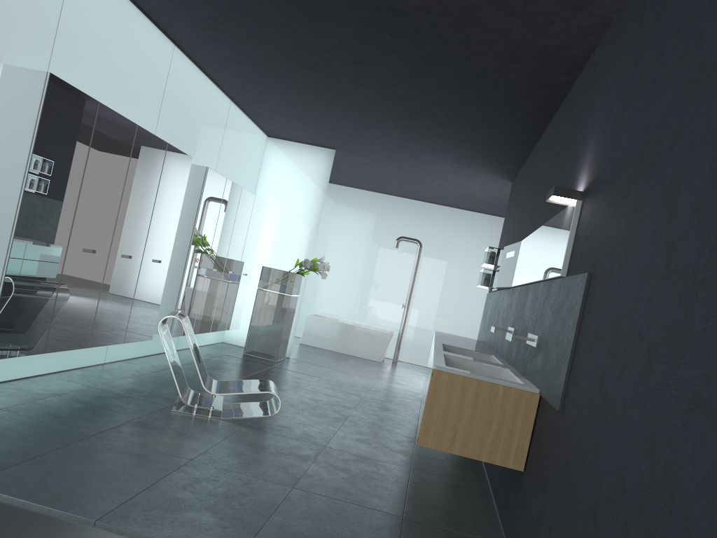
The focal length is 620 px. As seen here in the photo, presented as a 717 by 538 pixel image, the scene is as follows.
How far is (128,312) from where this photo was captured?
6630 millimetres

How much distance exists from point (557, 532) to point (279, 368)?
696 centimetres

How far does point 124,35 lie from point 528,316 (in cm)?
476

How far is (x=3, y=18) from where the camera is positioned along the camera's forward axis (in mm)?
4617

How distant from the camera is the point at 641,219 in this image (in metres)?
2.80

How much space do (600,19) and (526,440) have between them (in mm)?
3075

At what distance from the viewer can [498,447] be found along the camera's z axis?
13.7 ft

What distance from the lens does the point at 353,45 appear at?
605 cm

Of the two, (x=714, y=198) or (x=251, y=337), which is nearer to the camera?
(x=714, y=198)

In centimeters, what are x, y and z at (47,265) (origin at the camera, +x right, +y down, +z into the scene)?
(-256, -14, 511)

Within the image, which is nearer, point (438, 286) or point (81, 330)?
point (81, 330)

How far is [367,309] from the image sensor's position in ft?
48.1

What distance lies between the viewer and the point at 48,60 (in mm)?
5183

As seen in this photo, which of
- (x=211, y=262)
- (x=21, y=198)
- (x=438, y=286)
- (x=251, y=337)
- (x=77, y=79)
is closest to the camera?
(x=21, y=198)

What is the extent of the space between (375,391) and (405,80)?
15.3 ft

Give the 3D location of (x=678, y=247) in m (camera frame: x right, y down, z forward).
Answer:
(1.17, -0.13, 2.27)

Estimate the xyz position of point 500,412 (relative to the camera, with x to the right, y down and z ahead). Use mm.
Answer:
(961, 874, 4186)

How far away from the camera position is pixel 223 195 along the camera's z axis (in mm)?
8576

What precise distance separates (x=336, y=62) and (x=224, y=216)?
121 inches

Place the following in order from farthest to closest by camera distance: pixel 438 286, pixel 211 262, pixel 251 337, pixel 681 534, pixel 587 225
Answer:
pixel 438 286 > pixel 251 337 > pixel 211 262 > pixel 587 225 > pixel 681 534

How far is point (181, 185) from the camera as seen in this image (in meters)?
7.21

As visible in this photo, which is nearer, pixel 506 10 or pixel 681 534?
pixel 681 534

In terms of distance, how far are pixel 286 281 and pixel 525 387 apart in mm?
6483
